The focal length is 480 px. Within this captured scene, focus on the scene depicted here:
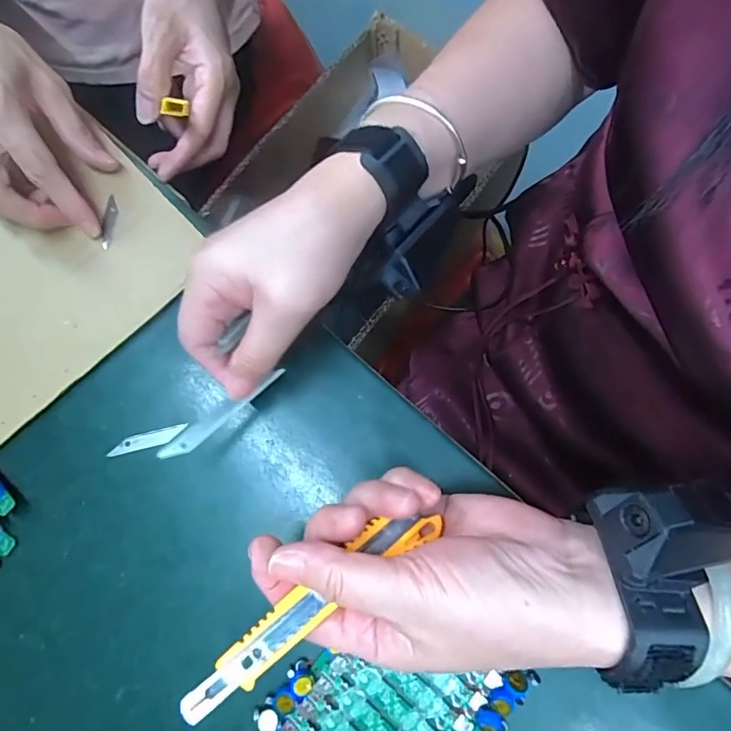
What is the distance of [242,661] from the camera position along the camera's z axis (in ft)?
0.658

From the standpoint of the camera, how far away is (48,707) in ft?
0.863

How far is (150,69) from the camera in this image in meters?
0.328

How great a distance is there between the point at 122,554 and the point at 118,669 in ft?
0.197

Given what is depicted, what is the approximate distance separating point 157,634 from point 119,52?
557mm

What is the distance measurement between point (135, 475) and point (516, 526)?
0.729 feet

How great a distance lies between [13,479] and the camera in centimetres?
29.5

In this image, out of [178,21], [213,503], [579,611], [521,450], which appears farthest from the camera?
[521,450]

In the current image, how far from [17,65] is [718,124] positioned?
38.2cm

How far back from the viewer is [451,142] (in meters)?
0.280

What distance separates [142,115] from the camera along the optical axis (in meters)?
0.343

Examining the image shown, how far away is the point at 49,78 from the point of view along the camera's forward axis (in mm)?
318

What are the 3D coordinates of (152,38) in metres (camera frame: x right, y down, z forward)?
(-0.144, -0.222, 0.326)

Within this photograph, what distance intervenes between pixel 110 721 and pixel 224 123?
0.387m

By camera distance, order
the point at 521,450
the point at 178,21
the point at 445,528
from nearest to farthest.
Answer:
1. the point at 445,528
2. the point at 178,21
3. the point at 521,450

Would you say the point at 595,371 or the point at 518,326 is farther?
the point at 518,326

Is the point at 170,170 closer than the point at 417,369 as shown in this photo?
Yes

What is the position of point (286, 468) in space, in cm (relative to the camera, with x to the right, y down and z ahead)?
(-4.8, 6.3, 29.3)

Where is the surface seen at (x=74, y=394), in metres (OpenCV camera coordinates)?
(-0.186, 0.018, 0.307)

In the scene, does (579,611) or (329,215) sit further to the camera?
(329,215)

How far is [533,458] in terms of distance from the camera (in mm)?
388

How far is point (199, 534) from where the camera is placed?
282mm

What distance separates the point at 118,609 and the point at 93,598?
1.6cm
